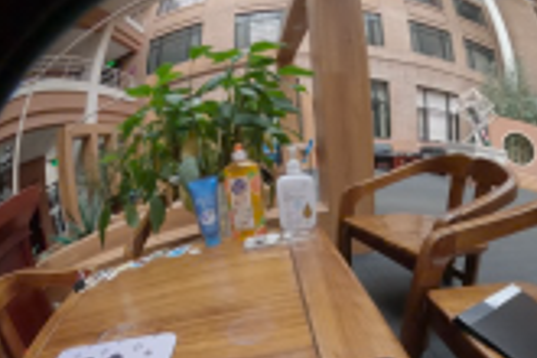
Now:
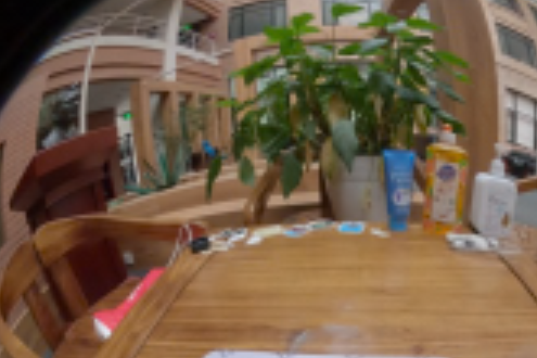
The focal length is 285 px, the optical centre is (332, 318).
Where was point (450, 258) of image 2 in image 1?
[237, 258]
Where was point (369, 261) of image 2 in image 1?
[170, 276]
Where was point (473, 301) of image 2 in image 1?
[227, 288]
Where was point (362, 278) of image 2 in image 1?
[157, 289]
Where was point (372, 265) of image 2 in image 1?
[170, 278]
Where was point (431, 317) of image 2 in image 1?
[183, 307]
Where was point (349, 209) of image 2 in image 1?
hidden
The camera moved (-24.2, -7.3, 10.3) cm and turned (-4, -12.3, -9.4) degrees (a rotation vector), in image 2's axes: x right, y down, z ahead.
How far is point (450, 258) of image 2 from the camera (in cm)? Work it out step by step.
Same point in image 1: (237, 258)
Lens distortion: too large to triangulate
Depth by eye ≈ 43.3 cm
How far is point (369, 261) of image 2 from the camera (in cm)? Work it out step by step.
Same point in image 1: (170, 276)
Lens distortion: too large to triangulate
Depth by eye ≈ 43.0 cm
